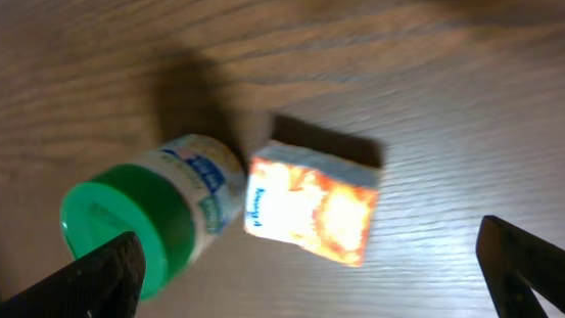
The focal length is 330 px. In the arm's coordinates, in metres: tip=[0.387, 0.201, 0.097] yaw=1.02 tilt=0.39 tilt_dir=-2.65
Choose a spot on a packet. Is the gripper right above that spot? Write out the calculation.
Packet: pixel (312, 189)
Where the gripper would land: (363, 153)
Offset right in the image ≈ -0.022 m
Offset up in the image ≈ -0.014 m
Image right, in the arm's axes = (cos(yaw), sin(yaw)) = (cos(1.02), sin(1.02)) = (0.523, 0.852)
Image up, in the arm's axes = (-sin(yaw), cos(yaw)) = (-0.852, 0.523)
Move = offset right · image right + offset up · image up = -0.022 · (0.523, 0.852) + (-0.014) · (-0.852, 0.523) = (0.000, -0.026) m
New position = tip + move = (0.387, 0.201) + (0.000, -0.026) = (0.387, 0.175) m
Distance to move = √(0.000² + (-0.026)²) = 0.026 m
Lined up (within 0.02 m)? 0.026 ≥ 0.02, so no
